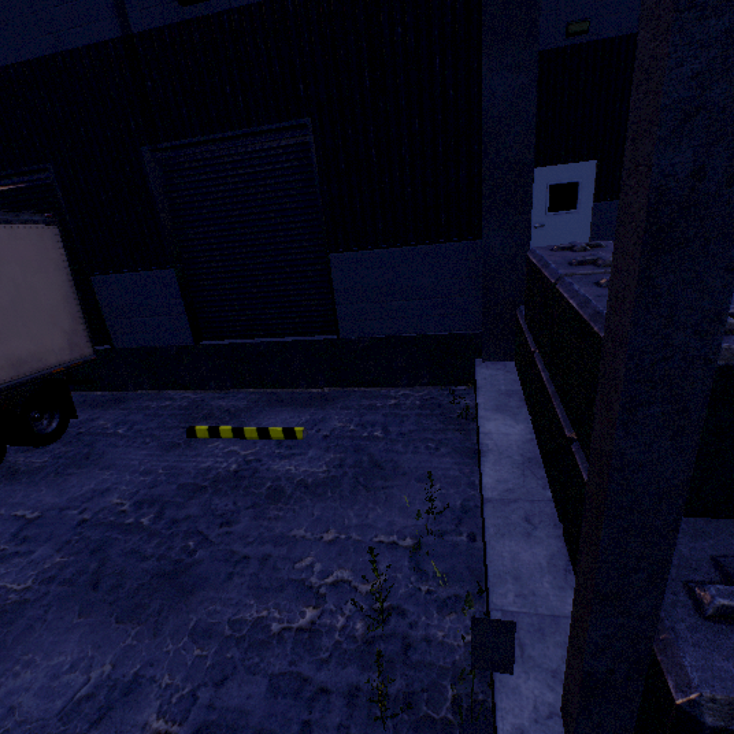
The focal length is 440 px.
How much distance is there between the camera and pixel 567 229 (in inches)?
482

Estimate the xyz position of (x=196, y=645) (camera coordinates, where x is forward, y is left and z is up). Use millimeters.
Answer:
(3522, 1436, -2340)

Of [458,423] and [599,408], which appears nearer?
[599,408]

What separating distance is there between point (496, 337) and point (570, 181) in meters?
6.97

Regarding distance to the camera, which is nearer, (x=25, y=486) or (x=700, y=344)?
(x=700, y=344)

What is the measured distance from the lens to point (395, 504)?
17.1 feet

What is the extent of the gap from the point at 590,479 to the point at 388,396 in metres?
6.89

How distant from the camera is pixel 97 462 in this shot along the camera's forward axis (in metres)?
6.99

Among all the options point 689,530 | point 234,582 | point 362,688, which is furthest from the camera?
point 234,582

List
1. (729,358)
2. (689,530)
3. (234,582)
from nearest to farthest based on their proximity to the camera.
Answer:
(729,358) → (689,530) → (234,582)

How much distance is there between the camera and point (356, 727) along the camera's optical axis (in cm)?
282

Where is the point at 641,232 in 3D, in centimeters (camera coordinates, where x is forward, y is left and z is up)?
(130, -78, 38)

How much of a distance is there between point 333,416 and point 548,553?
4.93 metres

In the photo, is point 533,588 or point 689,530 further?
point 533,588

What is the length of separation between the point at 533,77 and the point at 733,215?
595 cm

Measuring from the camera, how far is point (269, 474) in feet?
20.2

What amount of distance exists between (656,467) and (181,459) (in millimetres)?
6712

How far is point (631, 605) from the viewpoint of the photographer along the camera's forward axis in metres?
1.77

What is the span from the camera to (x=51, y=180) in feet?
27.2

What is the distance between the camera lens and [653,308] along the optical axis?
4.43 ft

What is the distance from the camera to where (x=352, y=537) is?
4.69 meters

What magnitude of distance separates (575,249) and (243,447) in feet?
18.0

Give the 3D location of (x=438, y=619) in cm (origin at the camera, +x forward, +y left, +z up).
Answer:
(359, -60, -213)
